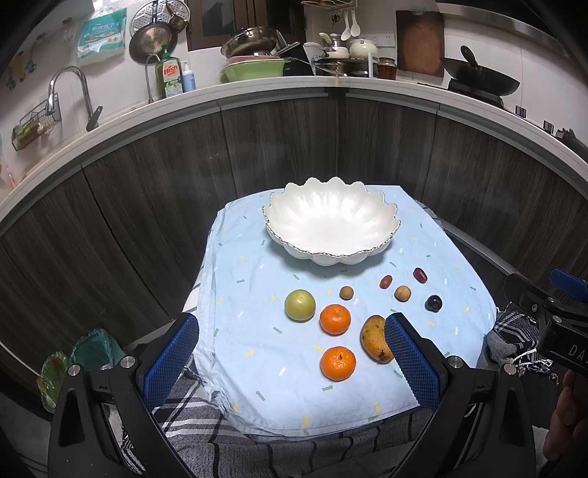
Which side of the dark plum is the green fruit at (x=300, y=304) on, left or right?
left

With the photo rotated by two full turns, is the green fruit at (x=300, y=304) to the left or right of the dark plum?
left

